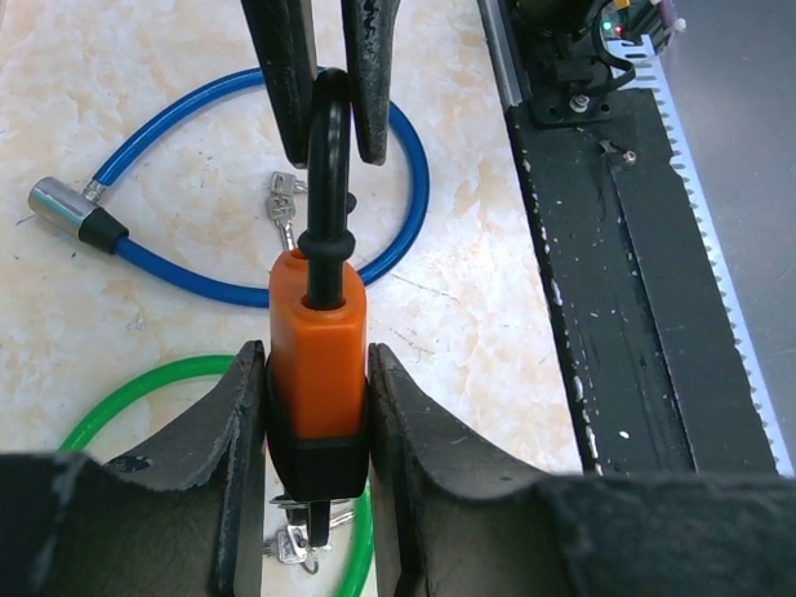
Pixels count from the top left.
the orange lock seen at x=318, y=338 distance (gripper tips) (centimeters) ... 4.8
